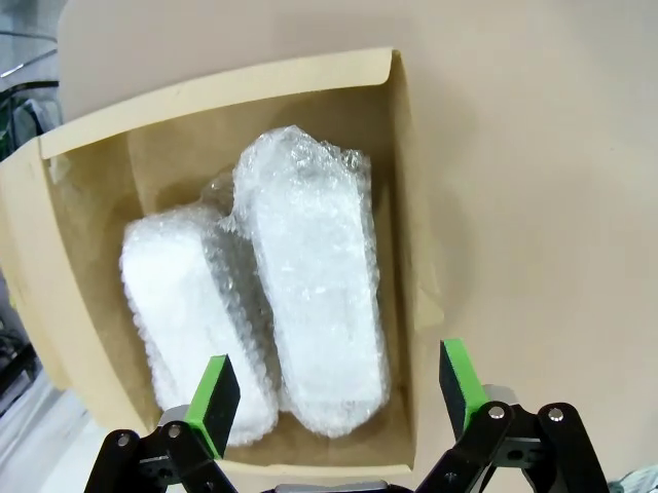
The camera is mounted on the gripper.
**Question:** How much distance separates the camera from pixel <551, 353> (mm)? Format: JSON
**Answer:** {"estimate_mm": 268}

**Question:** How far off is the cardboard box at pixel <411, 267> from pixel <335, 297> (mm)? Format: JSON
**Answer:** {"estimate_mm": 40}

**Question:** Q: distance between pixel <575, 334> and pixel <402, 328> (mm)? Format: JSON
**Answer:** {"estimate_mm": 153}

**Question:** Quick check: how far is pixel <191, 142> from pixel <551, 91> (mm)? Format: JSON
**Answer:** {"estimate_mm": 235}

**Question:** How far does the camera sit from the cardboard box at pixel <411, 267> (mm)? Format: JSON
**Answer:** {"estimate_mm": 179}

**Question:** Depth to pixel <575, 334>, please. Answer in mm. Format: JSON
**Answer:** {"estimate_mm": 259}

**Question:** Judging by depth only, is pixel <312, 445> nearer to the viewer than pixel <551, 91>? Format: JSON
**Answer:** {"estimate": false}

